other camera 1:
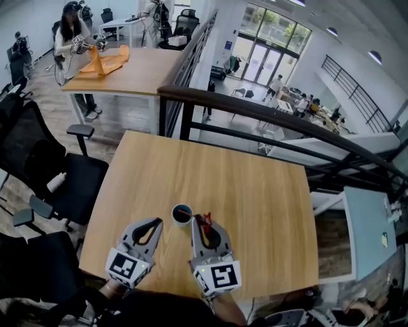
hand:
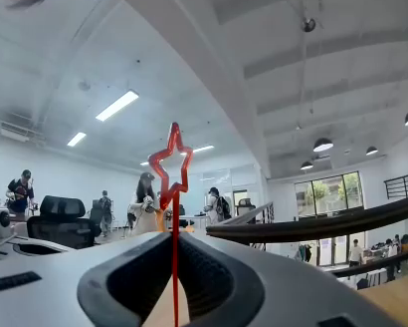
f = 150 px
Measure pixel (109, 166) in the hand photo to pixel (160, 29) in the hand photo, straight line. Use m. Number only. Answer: 6.62
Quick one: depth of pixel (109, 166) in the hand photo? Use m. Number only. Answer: 5.97
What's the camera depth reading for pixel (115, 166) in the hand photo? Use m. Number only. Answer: 6.12
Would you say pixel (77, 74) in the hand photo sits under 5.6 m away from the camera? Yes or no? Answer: yes
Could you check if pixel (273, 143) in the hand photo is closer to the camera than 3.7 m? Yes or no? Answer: no
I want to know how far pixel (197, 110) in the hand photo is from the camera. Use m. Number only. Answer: 4.35
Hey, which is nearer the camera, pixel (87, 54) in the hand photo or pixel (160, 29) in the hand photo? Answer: pixel (160, 29) in the hand photo
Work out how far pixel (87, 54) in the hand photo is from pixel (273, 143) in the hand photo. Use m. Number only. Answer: 6.98
